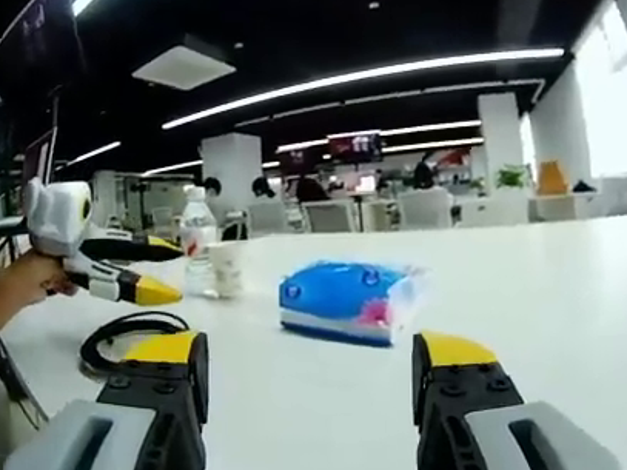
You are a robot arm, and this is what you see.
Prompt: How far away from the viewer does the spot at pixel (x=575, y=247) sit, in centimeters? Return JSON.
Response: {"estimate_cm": 55.3}

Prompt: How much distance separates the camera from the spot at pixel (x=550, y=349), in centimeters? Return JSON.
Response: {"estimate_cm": 22.8}

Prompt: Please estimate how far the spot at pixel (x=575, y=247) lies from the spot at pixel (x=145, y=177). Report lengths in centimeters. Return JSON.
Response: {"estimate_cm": 617.9}

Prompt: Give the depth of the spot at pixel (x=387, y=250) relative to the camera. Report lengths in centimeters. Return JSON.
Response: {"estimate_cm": 84.2}

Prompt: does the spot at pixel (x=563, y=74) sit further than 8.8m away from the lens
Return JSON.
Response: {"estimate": false}

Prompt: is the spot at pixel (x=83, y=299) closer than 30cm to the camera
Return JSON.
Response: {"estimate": false}

